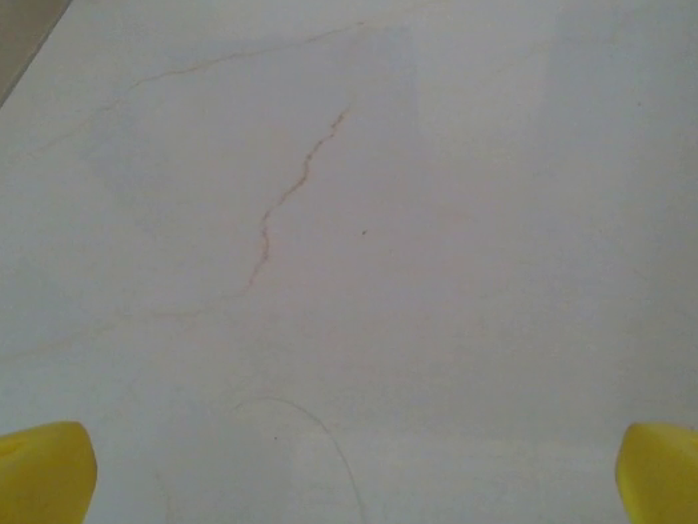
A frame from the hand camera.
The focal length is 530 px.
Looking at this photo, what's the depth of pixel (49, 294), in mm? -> Its depth is about 216 mm.
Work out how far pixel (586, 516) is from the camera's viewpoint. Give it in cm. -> Estimated at 13.9 cm.
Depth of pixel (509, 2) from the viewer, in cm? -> It's roughly 26.4 cm from the lens.
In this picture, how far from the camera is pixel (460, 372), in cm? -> I'd say 16.6 cm.
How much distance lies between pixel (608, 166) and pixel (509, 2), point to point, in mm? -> Estimated: 117 mm.
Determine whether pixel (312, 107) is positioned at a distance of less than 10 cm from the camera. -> no
